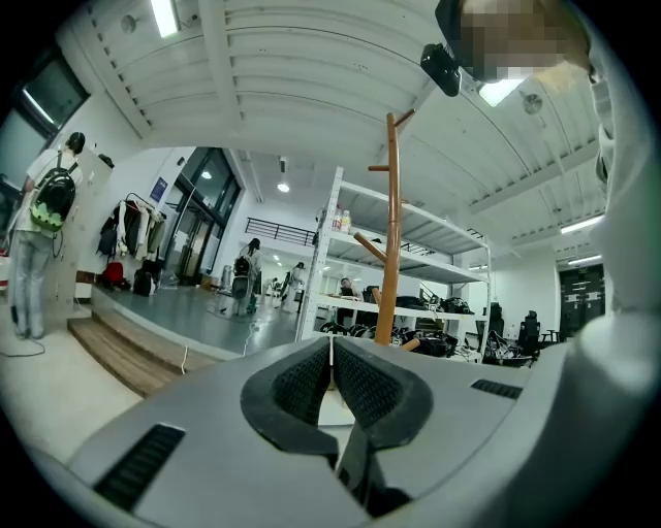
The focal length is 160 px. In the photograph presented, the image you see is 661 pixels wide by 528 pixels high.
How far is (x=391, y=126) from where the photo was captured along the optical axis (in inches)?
15.82

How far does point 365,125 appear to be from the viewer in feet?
4.624

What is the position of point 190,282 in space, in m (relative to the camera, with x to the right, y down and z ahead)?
(-4.859, 0.667, 4.347)

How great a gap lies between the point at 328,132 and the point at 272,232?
5.656 metres

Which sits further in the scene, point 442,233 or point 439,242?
point 439,242

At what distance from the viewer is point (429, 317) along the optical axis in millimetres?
1056

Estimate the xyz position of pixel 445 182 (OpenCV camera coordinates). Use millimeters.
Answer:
(1754, -1235, 1893)

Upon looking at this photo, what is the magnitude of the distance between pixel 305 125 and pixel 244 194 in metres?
5.914

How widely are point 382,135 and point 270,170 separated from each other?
16.283ft

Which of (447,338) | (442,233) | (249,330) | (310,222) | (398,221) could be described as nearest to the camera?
(398,221)

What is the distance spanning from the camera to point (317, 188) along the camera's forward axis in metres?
5.716

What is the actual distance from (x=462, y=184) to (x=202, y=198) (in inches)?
243.61

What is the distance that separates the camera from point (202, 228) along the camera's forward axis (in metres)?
4.353

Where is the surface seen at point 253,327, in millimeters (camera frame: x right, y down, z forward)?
(-1262, 1067, 2315)

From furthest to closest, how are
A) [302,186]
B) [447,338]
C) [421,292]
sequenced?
[302,186] > [421,292] > [447,338]

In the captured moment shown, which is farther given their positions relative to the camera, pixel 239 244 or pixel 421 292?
pixel 239 244

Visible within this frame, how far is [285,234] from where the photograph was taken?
665.9 cm

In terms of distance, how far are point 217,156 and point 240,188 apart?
232.6cm

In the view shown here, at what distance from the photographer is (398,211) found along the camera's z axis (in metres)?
0.334

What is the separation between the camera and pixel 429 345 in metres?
1.103

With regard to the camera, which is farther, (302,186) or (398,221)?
(302,186)

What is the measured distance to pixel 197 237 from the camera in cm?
420.5

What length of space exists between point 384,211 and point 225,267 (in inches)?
258.57
